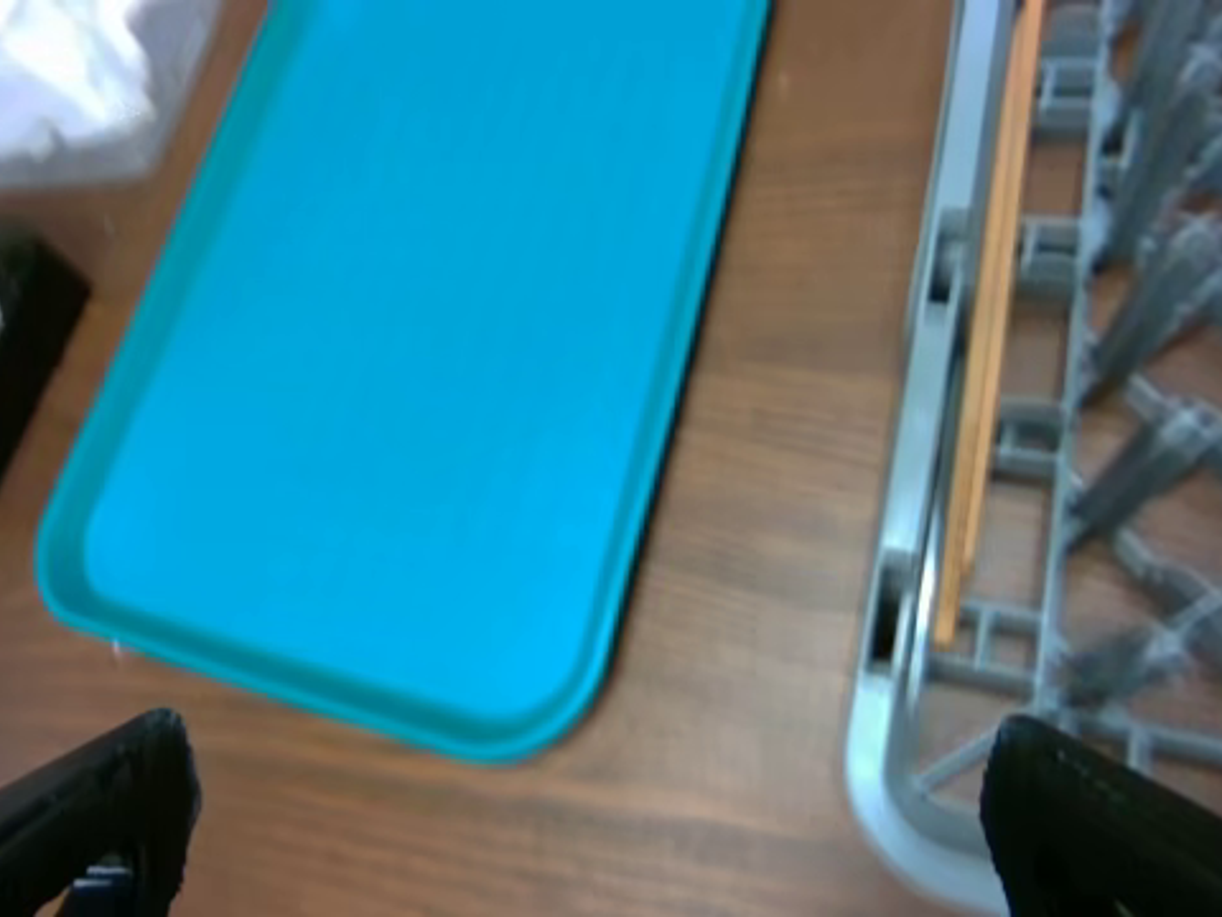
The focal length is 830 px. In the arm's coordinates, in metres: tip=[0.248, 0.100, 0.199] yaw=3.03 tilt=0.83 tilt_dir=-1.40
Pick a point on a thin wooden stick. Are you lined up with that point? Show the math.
Thin wooden stick: at (996, 266)
Going straight down, the gripper lands at: (767, 766)
Offset right in the picture ≈ 0.093 m
Offset up in the picture ≈ 0.163 m
Picture right, in the arm's axes = (cos(yaw), sin(yaw)) = (cos(3.03), sin(3.03)) = (-0.994, 0.111)
Picture up, in the arm's axes = (-sin(yaw), cos(yaw)) = (-0.111, -0.994)
Move = offset right × picture right + offset up × picture up = 0.093 × (-0.994, 0.111) + 0.163 × (-0.111, -0.994) = (-0.111, -0.152) m
New position = tip + move = (0.248, 0.100) + (-0.111, -0.152) = (0.137, -0.052) m
Distance to move = √((-0.111)² + (-0.152)²) = 0.188 m
Lined up (within 0.02 m)? 0.188 ≥ 0.02, so no
